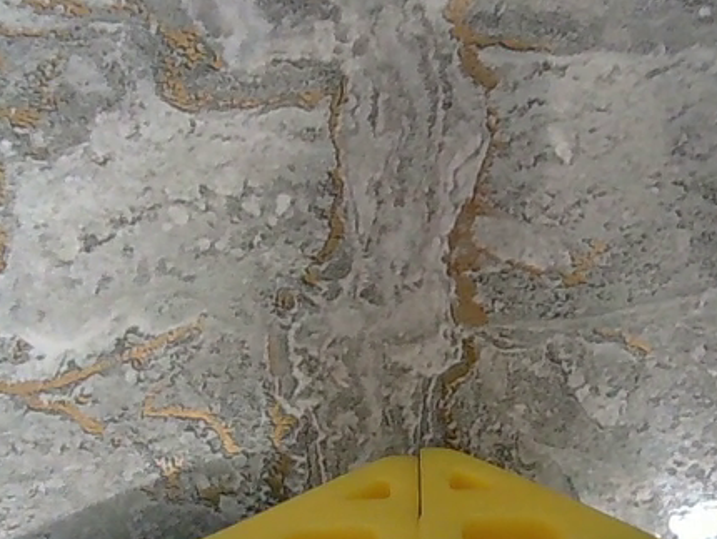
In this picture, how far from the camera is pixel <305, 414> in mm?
96

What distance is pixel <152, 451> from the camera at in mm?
100

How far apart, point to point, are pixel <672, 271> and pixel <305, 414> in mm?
56

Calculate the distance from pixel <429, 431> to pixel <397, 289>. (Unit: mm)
22

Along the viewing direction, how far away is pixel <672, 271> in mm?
86

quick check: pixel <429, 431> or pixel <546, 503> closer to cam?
pixel <546, 503>

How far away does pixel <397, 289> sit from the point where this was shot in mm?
91

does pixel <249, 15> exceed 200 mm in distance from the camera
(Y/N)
N

